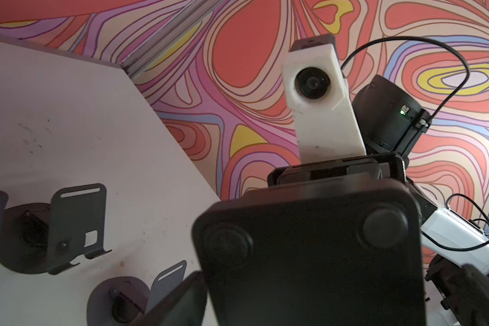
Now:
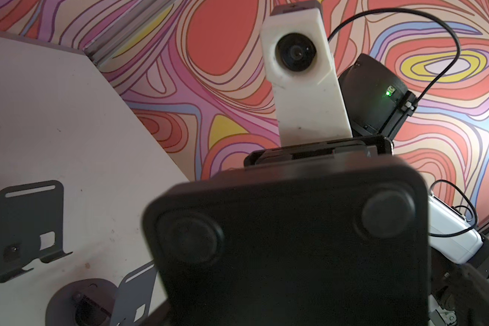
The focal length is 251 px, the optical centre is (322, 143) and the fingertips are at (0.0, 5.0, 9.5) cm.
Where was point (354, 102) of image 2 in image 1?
[369, 119]
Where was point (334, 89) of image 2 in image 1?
[348, 112]
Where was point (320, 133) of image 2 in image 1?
[336, 151]
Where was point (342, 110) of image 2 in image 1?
[356, 130]
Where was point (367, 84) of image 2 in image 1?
[381, 104]
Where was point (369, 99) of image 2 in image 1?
[384, 117]
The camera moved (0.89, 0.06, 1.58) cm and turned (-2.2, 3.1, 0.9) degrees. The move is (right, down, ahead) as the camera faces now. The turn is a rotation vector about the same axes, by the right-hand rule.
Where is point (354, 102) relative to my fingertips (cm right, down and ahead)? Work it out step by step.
Match in image 1: (369, 119)
Lens distortion: small
With the camera's turn undone = (369, 119) rotated by (2.2, -3.1, -0.9) degrees = (355, 109)
Disparity in y = 109 - 102 = 7 px, too small to triangulate
Estimated depth ≈ 23.6 cm
Right of the camera ≈ 3.0 cm
Down from the camera ≈ -3.6 cm
Offset = (right, down, depth) - fingertips = (3.0, -3.6, 23.6) - (0.0, 5.0, 9.5) = (3.0, -8.6, 14.1) cm
Is that point where the fingertips would close? no
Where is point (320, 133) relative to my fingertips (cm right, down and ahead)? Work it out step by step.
Match in image 1: (336, 151)
Lens distortion: small
With the camera's turn undone = (336, 151) rotated by (2.2, -3.1, -0.9) degrees = (322, 141)
Disparity in y = 141 - 133 = 8 px, too small to triangulate
Estimated depth ≈ 17.5 cm
Right of the camera = (x - centre x) · depth / focal length = (320 - 322) · 17.5 / 251 = -0.1 cm
Down from the camera = (y - centre y) · depth / focal length = (133 - 143) · 17.5 / 251 = -0.7 cm
Offset = (right, down, depth) - fingertips = (-0.1, -0.7, 17.5) - (0.0, 5.0, 9.5) = (-0.1, -5.7, 8.0) cm
Is that point where the fingertips would close? no
